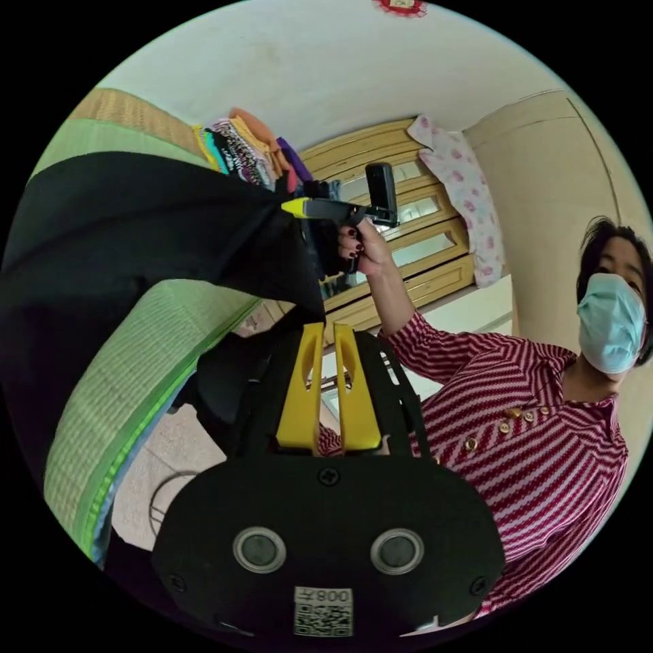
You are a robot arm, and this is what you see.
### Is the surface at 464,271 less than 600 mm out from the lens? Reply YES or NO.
NO

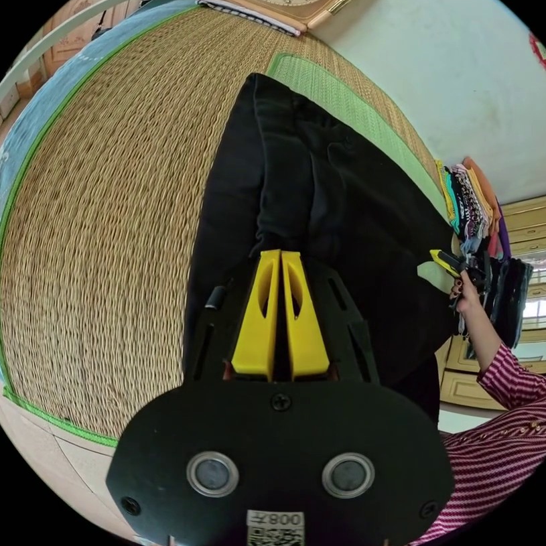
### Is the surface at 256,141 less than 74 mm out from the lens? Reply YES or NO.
NO

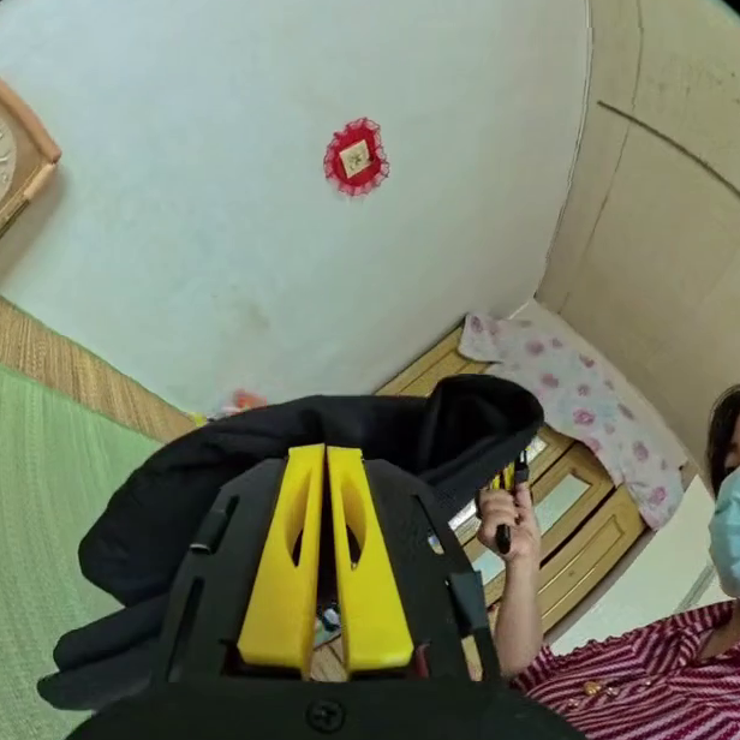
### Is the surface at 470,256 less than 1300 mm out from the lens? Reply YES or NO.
NO

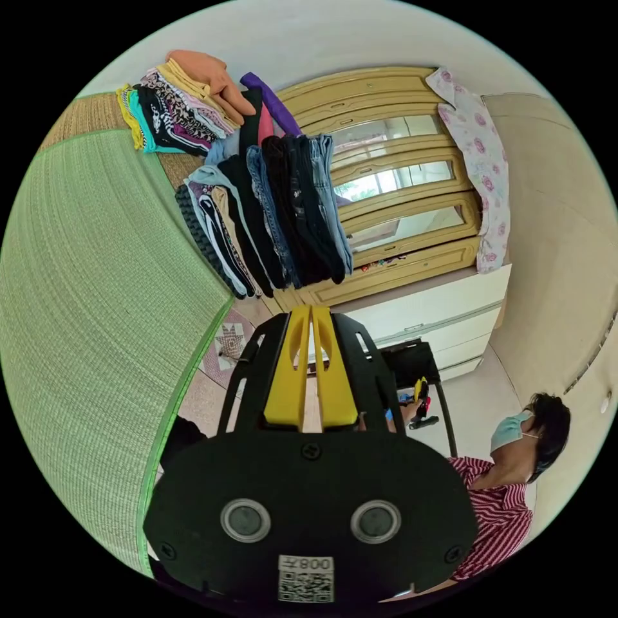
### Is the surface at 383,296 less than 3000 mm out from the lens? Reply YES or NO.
YES

